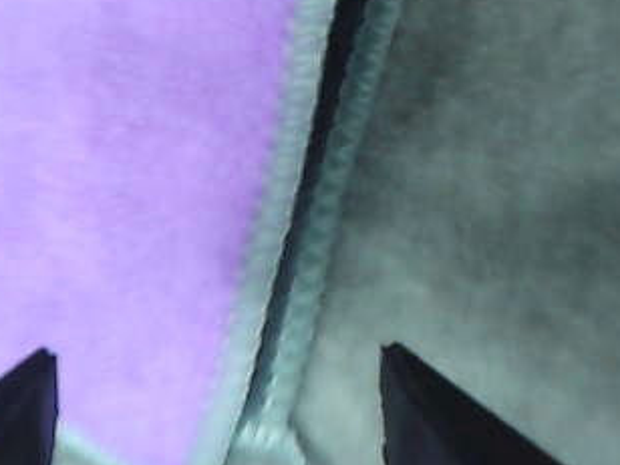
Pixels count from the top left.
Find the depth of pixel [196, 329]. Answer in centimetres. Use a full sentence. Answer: The camera sees pixel [196, 329] at a depth of 16.2 cm.
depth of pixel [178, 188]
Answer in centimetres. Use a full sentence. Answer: In this image, the depth of pixel [178, 188] is roughly 15.9 cm.
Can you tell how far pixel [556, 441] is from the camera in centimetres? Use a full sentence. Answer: The camera is separated from pixel [556, 441] by 14.5 cm.
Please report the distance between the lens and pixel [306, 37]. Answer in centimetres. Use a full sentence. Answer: The picture puts pixel [306, 37] at a depth of 13.7 cm.
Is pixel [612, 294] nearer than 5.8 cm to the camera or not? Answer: No.
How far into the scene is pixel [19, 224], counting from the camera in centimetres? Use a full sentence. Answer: Seen from the camera, pixel [19, 224] lies at a depth of 18.0 cm.
